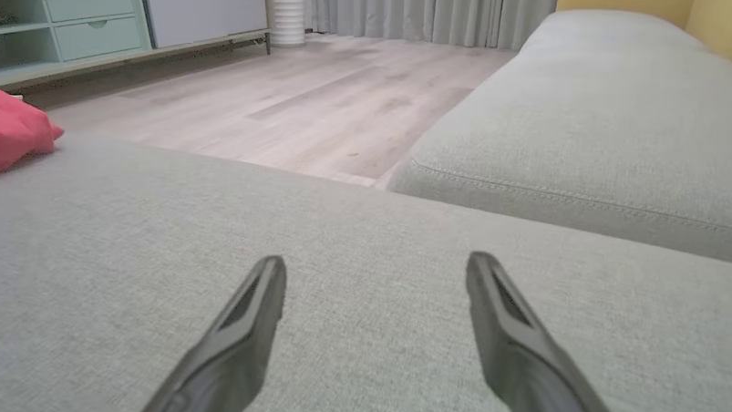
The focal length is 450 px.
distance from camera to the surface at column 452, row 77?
It's about 249.5 cm away.
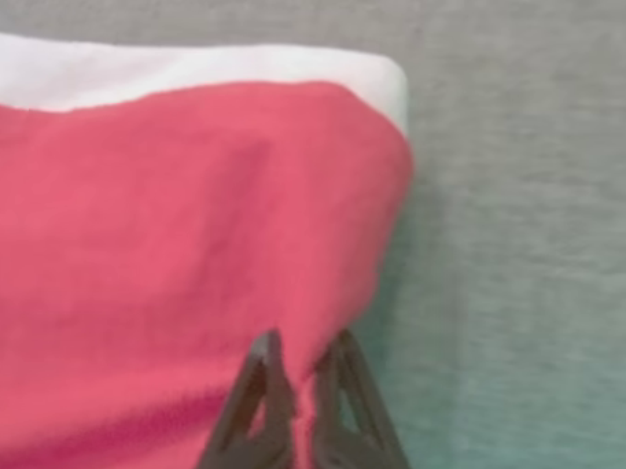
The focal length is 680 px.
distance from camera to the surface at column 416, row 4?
It's about 16.5 cm away.
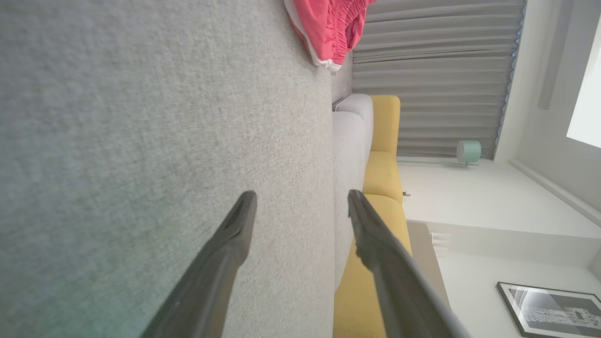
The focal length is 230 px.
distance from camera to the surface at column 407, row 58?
It's about 313.5 cm away.
